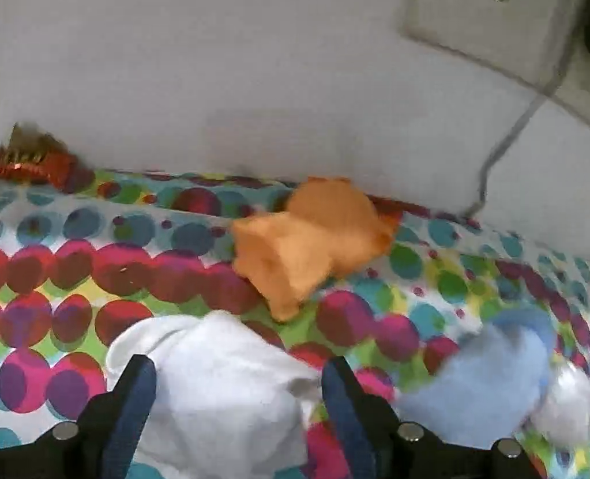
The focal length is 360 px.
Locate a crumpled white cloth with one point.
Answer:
[226,398]

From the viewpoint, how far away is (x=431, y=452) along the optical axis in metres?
0.066

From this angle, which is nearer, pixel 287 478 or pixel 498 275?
pixel 287 478

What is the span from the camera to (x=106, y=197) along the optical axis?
7.88 inches

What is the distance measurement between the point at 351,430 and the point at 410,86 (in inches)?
6.68

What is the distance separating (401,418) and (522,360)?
0.190 feet

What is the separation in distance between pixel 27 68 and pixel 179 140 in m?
0.116

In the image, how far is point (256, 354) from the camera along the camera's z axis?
11.5cm

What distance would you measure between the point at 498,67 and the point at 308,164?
13.4 cm

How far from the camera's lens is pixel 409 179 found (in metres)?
0.225

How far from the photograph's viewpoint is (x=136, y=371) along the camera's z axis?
0.091 m

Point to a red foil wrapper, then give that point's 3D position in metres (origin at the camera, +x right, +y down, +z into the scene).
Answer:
(30,156), at (-0.178, -0.062, 0.190)

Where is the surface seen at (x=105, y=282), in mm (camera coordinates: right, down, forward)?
(-96, 21, 161)

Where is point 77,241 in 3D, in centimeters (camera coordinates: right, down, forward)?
(-12.2, 0.0, 17.3)

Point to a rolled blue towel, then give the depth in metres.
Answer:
[485, 370], 0.122 metres

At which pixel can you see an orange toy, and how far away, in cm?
(307,237), 14.9 cm

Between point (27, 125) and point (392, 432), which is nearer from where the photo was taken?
point (392, 432)

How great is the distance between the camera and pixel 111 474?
0.058 metres

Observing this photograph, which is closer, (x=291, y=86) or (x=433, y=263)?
(x=291, y=86)

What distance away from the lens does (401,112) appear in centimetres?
18.9

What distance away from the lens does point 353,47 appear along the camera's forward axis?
6.37 inches

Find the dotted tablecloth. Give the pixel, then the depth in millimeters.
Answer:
[12,272], 152 millimeters
